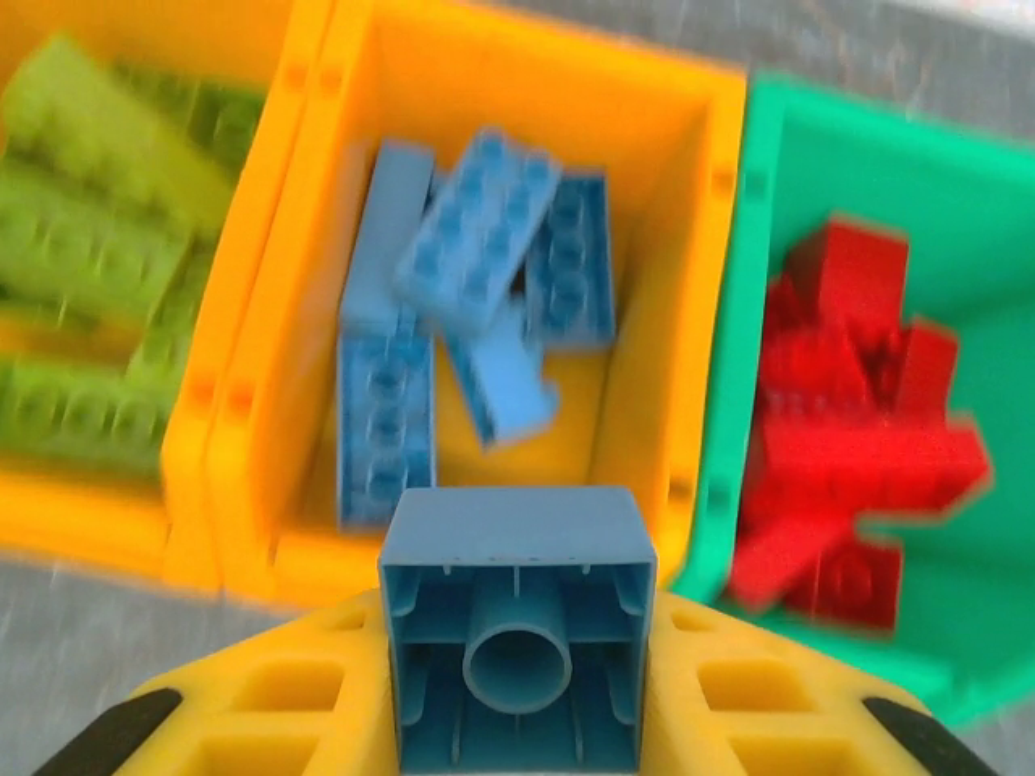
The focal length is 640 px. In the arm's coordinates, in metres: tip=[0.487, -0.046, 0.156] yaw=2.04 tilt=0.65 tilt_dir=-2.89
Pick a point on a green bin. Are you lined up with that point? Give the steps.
Green bin: pixel (747, 324)
Where the gripper would land, going straight down: (517, 624)
Gap right in the picture ≈ 0.072 m
Gap up in the picture ≈ 0.065 m
Picture right, in the arm's axes = (cos(yaw), sin(yaw)) = (cos(2.04), sin(2.04)) = (-0.452, 0.892)
Picture up, in the arm's axes = (-sin(yaw), cos(yaw)) = (-0.892, -0.452)
Move = gap right · picture right + gap up · picture up = 0.072 · (-0.452, 0.892) + 0.065 · (-0.892, -0.452) = (-0.091, 0.035) m
Target = tip + move = (0.487, -0.046) + (-0.091, 0.035) = (0.396, -0.011) m
Distance to move = √((-0.091)² + 0.035²) = 0.097 m
Lined up (within 0.02 m)? 0.097 ≥ 0.02, so no
